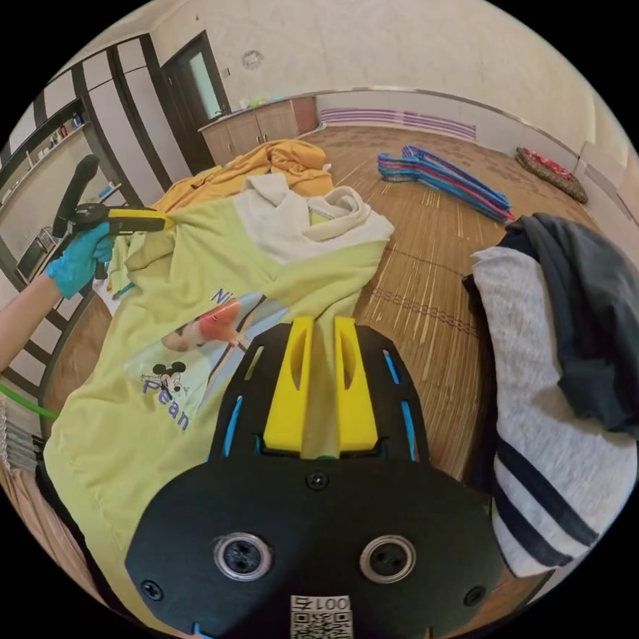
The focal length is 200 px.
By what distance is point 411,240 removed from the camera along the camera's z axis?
34.5cm

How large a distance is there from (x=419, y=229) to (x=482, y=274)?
203 mm

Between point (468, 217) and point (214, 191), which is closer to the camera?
point (468, 217)

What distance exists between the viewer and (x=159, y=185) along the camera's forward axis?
2043mm

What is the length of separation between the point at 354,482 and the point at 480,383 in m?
0.25

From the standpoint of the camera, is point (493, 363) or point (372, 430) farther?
point (493, 363)

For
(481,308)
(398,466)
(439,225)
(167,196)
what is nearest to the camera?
(398,466)

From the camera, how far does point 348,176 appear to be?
56.2 cm

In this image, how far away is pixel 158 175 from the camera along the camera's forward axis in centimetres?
195.6

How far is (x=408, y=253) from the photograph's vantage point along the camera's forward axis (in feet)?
1.06

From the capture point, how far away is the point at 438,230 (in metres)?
0.36

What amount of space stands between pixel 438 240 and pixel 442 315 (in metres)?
0.18

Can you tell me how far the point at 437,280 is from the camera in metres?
0.29

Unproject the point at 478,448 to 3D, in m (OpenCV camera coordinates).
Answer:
(0.179, 0.143, 0.158)

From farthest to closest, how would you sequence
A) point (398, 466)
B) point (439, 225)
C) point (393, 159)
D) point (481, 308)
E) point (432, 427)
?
point (393, 159) → point (439, 225) → point (481, 308) → point (432, 427) → point (398, 466)

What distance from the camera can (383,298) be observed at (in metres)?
0.28

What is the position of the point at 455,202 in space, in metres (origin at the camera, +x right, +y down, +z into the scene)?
(0.376, -0.321, 0.432)

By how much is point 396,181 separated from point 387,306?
1.595 ft

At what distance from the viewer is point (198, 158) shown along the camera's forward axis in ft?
7.12

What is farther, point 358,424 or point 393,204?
point 393,204

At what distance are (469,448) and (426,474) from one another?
0.667 feet

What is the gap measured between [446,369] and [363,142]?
1327mm

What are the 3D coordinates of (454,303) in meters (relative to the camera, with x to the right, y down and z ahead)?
(0.199, -0.024, 0.262)
